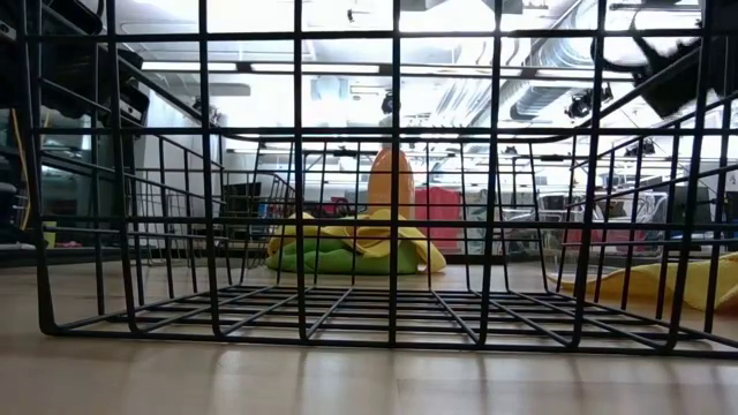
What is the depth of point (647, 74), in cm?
31.8
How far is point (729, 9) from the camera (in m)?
0.242
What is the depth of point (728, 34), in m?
0.240
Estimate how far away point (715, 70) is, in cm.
31.1
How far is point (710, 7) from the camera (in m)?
0.313
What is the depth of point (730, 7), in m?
0.242
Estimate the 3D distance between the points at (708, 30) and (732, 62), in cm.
7.3
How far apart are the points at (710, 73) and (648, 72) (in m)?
0.043
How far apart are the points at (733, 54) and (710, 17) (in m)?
0.070
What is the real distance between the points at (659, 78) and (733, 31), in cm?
7.9
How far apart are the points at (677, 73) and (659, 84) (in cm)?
1.4
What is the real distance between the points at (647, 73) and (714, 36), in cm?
7.3
